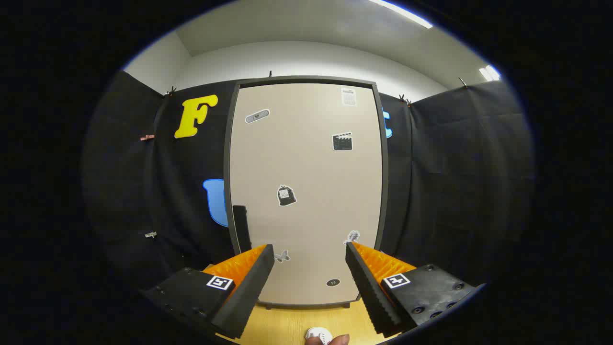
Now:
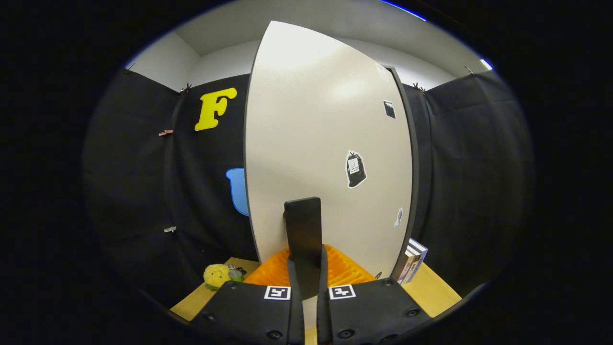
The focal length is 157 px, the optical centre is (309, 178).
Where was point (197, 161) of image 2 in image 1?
[176, 169]
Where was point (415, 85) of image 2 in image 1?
[401, 97]
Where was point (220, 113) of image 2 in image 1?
[200, 121]
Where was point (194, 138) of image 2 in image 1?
[173, 145]
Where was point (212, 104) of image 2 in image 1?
[193, 111]
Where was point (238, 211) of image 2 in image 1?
[215, 222]
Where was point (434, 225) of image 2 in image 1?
[411, 239]
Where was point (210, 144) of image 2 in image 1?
[187, 152]
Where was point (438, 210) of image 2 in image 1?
[415, 223]
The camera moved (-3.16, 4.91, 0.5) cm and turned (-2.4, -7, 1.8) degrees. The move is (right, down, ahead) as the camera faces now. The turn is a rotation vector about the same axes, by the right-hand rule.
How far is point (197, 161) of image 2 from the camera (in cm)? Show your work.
Match in image 1: (176, 169)
Lens distortion: too large to triangulate
Depth ≈ 76.0 cm
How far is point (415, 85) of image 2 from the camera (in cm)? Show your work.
Match in image 1: (401, 97)
Lens distortion: too large to triangulate
Depth ≈ 78.0 cm
